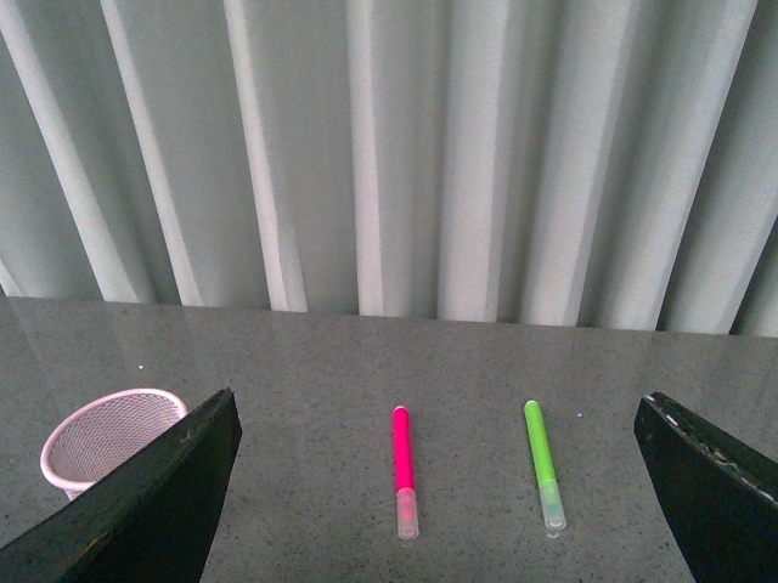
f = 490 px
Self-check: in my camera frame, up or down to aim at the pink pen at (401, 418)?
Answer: Down
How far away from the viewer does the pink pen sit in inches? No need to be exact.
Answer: 18 inches
